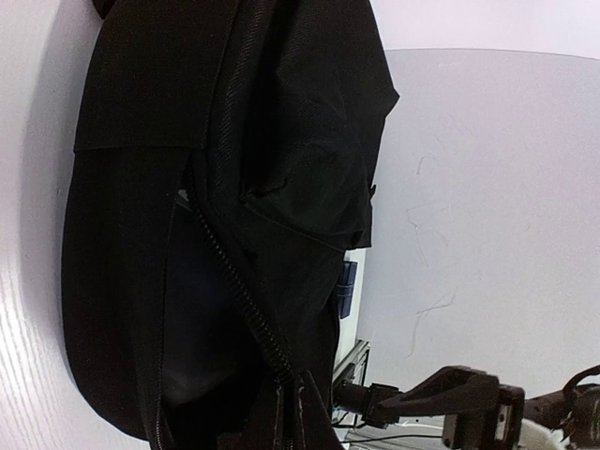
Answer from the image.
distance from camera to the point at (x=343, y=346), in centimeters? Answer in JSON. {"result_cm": 66.1}
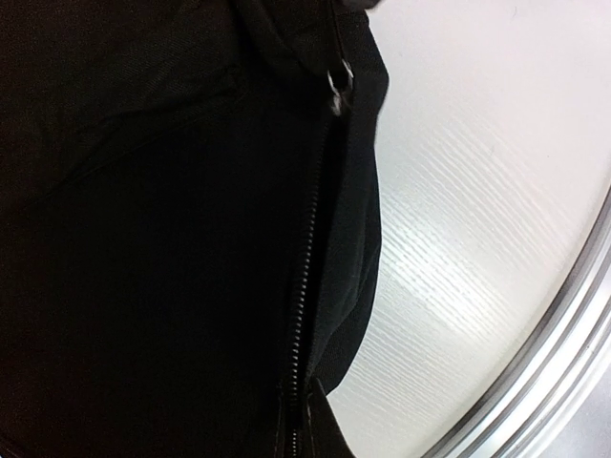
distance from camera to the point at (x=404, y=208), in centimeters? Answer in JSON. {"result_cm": 18.3}
